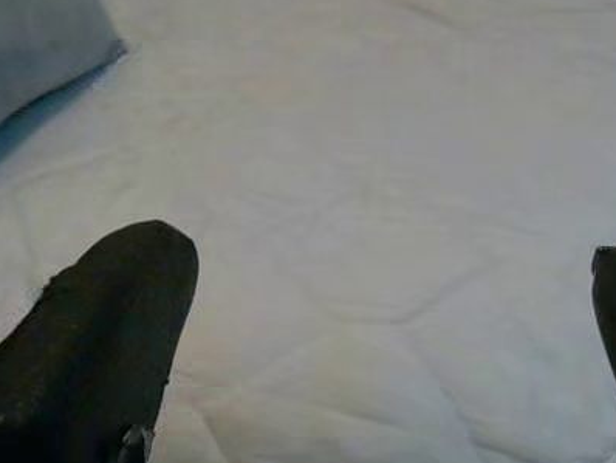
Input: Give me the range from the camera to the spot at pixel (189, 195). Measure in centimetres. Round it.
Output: 46 centimetres
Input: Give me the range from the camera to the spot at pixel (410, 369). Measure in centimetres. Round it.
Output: 34 centimetres
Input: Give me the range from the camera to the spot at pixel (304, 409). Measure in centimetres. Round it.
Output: 34 centimetres
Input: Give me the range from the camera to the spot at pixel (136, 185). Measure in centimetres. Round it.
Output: 47 centimetres
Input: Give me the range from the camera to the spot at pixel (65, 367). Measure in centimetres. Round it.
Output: 6 centimetres
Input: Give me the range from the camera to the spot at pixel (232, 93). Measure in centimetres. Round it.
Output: 59 centimetres
